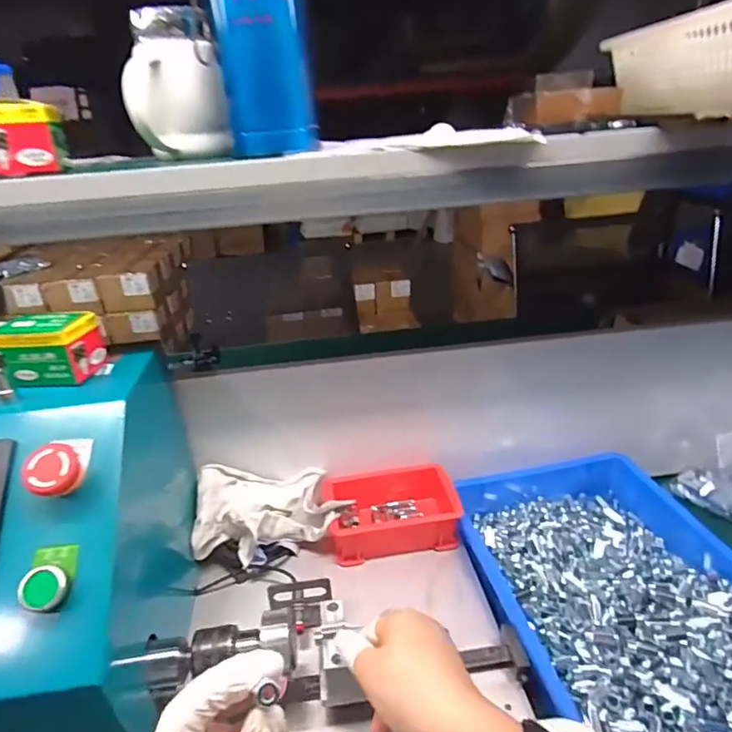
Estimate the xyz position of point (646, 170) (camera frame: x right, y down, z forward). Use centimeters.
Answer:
(24.7, -17.2, 45.3)

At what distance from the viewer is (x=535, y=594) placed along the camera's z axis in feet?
1.671

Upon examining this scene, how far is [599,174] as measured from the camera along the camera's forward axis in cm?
45.0

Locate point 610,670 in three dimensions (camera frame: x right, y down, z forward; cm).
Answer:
(21.1, 26.4, 43.9)

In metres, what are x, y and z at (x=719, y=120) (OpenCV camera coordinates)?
(0.262, -0.182, 0.383)

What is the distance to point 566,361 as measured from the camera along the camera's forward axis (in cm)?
69.6

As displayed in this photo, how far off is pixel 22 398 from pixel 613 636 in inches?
22.11

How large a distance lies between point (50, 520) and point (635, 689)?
1.593 ft

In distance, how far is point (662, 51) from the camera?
52.3 cm

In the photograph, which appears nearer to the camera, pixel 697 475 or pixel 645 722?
pixel 645 722

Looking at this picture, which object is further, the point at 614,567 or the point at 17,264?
the point at 17,264

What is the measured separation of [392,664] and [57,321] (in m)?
0.382

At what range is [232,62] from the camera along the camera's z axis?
406 millimetres

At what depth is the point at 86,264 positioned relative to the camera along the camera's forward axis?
7.396ft

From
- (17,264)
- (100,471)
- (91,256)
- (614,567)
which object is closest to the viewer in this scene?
(100,471)

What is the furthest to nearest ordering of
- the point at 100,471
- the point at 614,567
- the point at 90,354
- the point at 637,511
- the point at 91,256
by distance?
1. the point at 91,256
2. the point at 637,511
3. the point at 614,567
4. the point at 90,354
5. the point at 100,471

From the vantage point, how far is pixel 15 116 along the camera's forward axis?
399 millimetres

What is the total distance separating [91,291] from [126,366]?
1746 mm

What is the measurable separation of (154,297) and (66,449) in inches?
73.69

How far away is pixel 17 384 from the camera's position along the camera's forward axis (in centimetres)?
42.9

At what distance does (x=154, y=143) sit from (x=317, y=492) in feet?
1.339

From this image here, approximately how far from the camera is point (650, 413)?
2.215 ft
